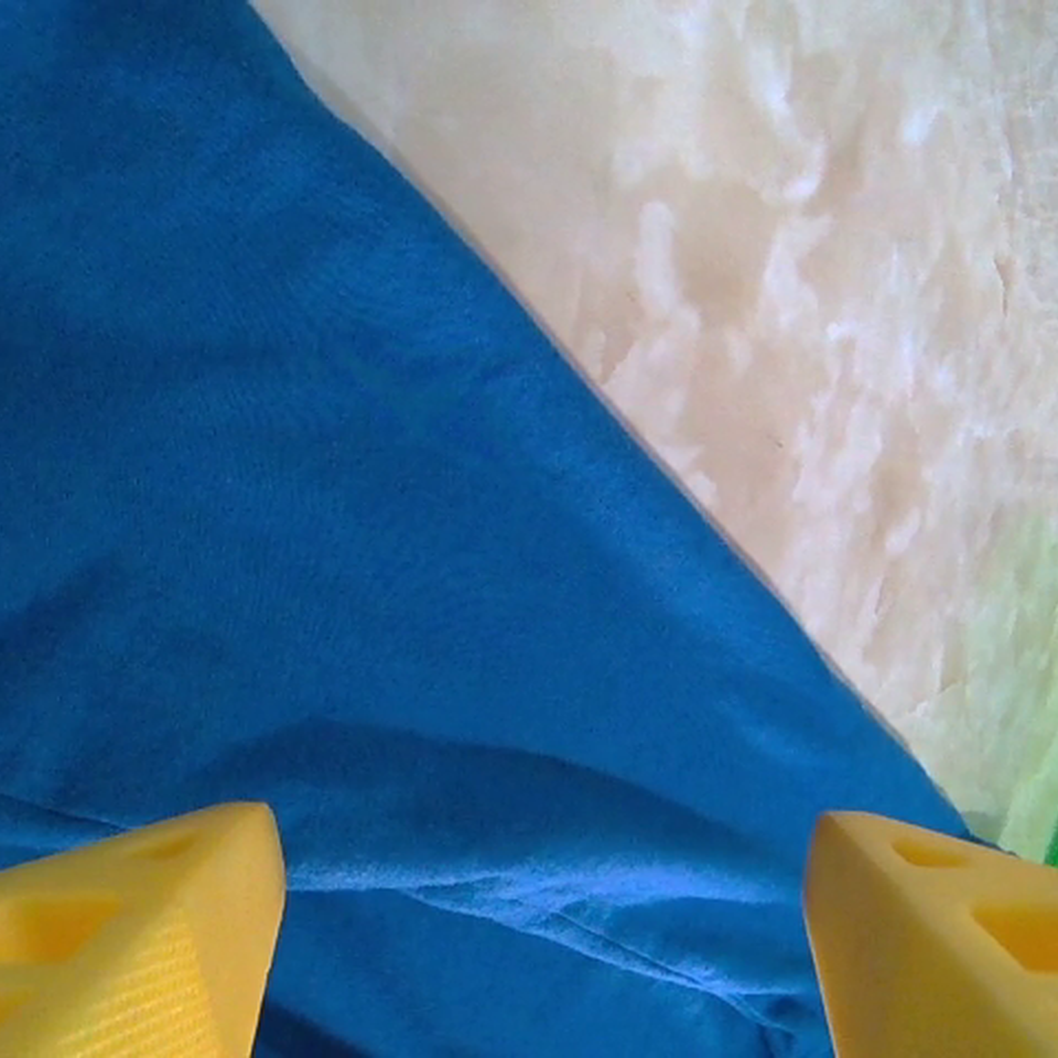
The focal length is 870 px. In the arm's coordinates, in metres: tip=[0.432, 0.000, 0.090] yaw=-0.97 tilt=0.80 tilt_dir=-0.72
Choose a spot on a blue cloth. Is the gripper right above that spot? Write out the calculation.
Blue cloth: at (239, 505)
Where the gripper would land: (242, 663)
Gap right in the image ≈ 0.002 m
Gap up in the image ≈ 0.026 m
Image right, in the arm's axes = (cos(yaw), sin(yaw)) = (cos(-0.97), sin(-0.97)) = (0.565, -0.825)
Image up, in the arm's axes = (-sin(yaw), cos(yaw)) = (0.825, 0.565)
Move = gap right * image right + gap up * image up = 0.002 * (0.565, -0.825) + 0.026 * (0.825, 0.565) = (0.023, 0.013) m
New position = tip + move = (0.432, 0.000) + (0.023, 0.013) = (0.455, 0.013) m
Distance to move = sqrt(0.023^2 + 0.013^2) = 0.026 m
Lined up (within 0.02 m)? 0.026 >= 0.02, so no
